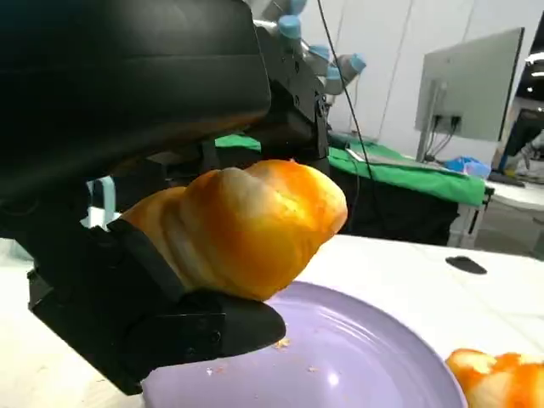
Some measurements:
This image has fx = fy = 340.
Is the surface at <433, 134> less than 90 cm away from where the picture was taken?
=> nope
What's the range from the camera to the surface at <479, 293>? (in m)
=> approx. 0.420 m
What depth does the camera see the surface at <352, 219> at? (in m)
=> approx. 0.846 m
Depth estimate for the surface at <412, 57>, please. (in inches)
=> approx. 78.4 in
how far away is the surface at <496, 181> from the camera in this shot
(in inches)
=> approx. 53.0 in
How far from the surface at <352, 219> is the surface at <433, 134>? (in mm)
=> approx. 832 mm
